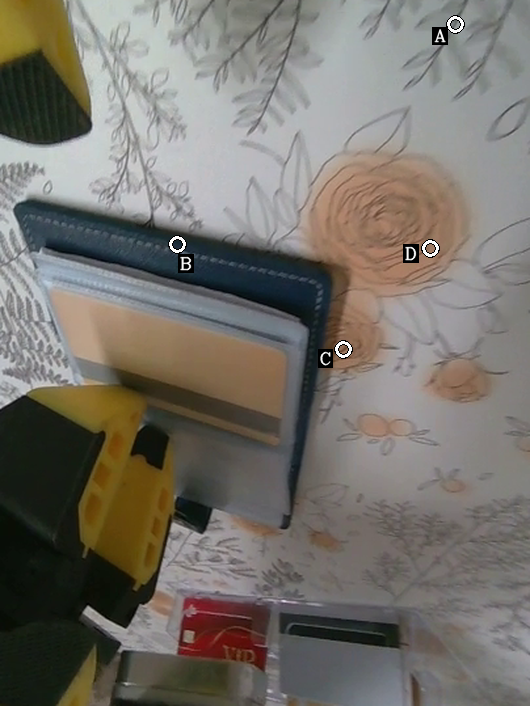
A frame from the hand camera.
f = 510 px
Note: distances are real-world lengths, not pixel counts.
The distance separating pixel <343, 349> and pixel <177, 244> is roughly 6 centimetres.
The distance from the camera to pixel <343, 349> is 16 centimetres.
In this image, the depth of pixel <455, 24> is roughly 10 centimetres.
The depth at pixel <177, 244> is 15 centimetres.
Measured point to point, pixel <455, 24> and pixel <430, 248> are 5 centimetres apart.
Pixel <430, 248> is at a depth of 13 centimetres.
